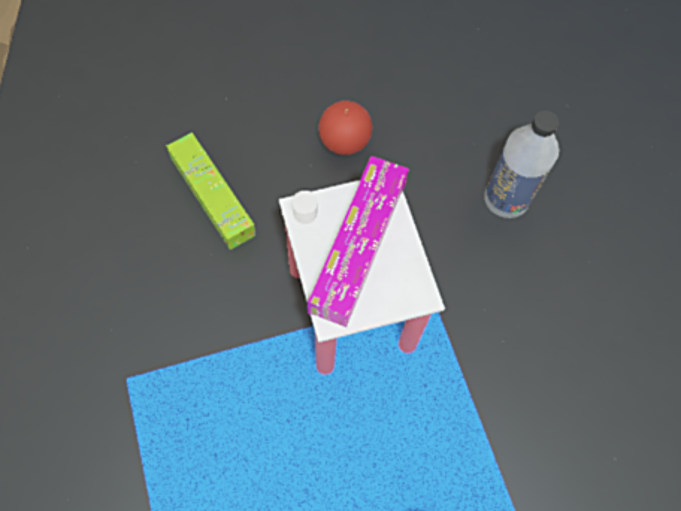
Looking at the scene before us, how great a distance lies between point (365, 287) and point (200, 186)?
13.49 inches

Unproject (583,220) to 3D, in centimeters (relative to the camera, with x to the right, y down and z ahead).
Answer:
(35.2, -5.1, 105.3)

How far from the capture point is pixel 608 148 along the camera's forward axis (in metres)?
1.104

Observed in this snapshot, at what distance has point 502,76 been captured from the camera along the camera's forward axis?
115.4cm

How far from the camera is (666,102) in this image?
114.2cm

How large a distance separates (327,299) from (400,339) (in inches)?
8.62

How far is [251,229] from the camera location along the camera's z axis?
39.47 inches

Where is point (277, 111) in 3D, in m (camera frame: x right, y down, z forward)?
(-0.100, -0.227, 1.116)

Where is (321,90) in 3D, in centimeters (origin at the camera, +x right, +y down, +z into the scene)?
(-3.0, -26.3, 113.4)

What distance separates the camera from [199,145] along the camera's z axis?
104.3 cm

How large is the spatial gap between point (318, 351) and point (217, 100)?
478mm

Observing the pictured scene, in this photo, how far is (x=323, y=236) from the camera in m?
0.824

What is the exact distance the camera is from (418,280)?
2.642ft

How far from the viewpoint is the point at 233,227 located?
990 mm

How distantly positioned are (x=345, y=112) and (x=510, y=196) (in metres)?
0.260

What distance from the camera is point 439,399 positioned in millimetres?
937
